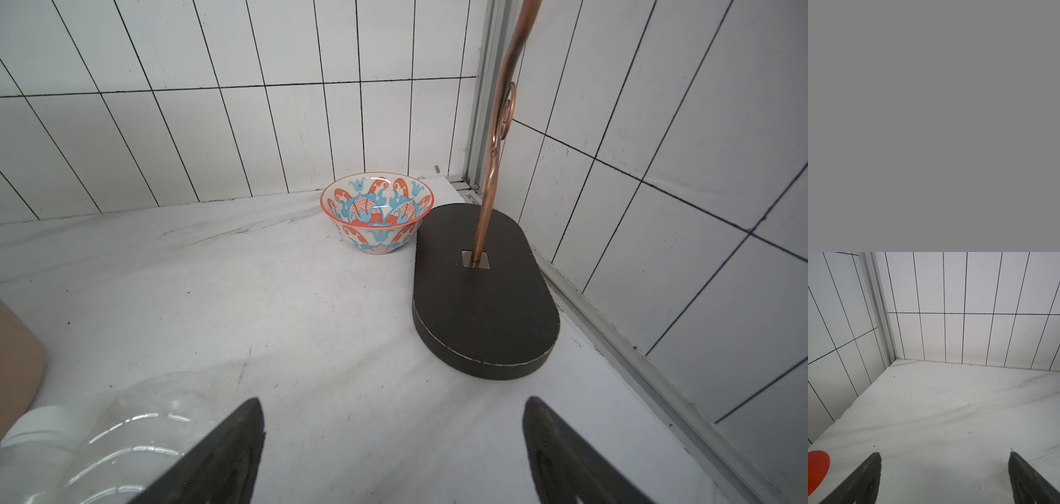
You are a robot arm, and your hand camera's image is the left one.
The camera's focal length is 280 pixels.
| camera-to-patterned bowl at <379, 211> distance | 14.4 inches |
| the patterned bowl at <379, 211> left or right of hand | Left |
